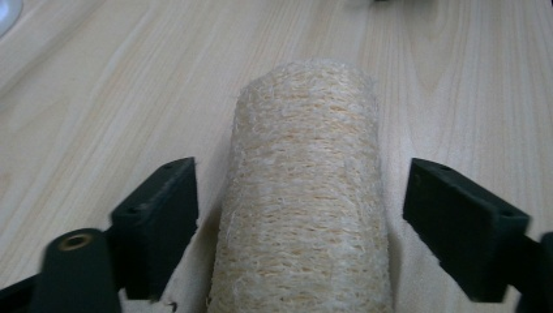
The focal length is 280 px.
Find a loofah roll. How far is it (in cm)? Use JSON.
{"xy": [301, 257], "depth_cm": 5.9}
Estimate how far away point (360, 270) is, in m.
0.061
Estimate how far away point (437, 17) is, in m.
0.164
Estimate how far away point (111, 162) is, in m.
0.121
